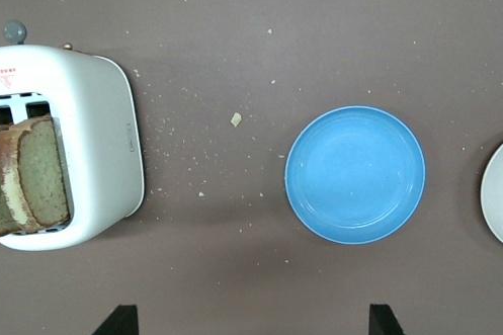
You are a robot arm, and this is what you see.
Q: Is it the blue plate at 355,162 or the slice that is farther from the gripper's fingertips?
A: The blue plate
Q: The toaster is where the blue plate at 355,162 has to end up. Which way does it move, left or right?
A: Left
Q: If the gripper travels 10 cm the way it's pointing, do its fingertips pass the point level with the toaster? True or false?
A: False
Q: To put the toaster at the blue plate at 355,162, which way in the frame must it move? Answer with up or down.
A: Down
